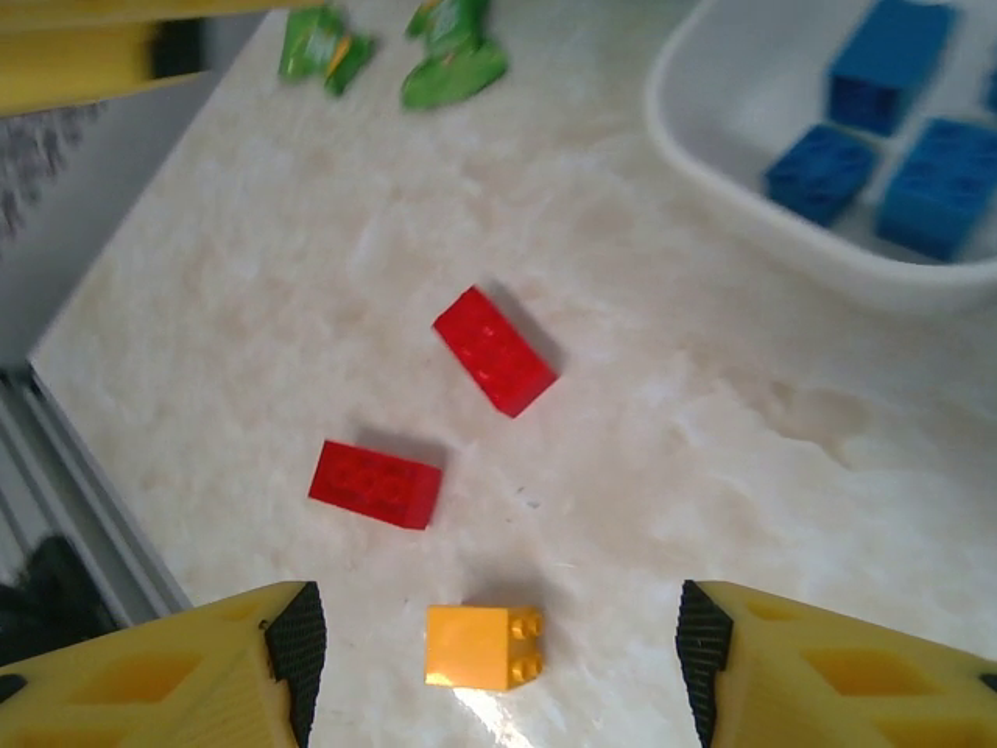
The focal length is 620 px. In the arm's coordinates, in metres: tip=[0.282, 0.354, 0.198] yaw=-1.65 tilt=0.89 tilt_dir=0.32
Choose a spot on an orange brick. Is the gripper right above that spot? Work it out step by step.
Orange brick: at (483, 647)
Going straight down, the gripper lands at: (693, 603)
Gap right in the image ≈ -0.080 m
Gap up in the image ≈ -0.016 m
Image right, in the arm's axes = (cos(yaw), sin(yaw)) = (cos(-1.65), sin(-1.65)) = (-0.079, -0.997)
Image up, in the arm's axes = (-sin(yaw), cos(yaw)) = (0.997, -0.079)
Move = gap right * image right + gap up * image up = -0.080 * (-0.079, -0.997) + (-0.016) * (0.997, -0.079) = (-0.010, 0.081) m
New position = tip + move = (0.282, 0.354) + (-0.010, 0.081) = (0.272, 0.435) m
Length of the move = sqrt((-0.010)^2 + 0.081^2) = 0.082 m
Lined up (within 0.02 m)? 0.082 >= 0.02, so no
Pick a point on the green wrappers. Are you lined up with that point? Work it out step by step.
Green wrappers: at (452, 53)
Going straight down, the gripper lands at: (693, 603)
Gap right in the image ≈ -0.107 m
Gap up in the image ≈ 0.321 m
Image right, in the arm's axes = (cos(yaw), sin(yaw)) = (cos(-1.65), sin(-1.65)) = (-0.079, -0.997)
Image up, in the arm's axes = (-sin(yaw), cos(yaw)) = (0.997, -0.079)
Move = gap right * image right + gap up * image up = -0.107 * (-0.079, -0.997) + 0.321 * (0.997, -0.079) = (0.328, 0.081) m
New position = tip + move = (0.282, 0.354) + (0.328, 0.081) = (0.610, 0.435) m
Length of the move = sqrt(0.328^2 + 0.081^2) = 0.338 m
Lined up (within 0.02 m)? 0.338 >= 0.02, so no
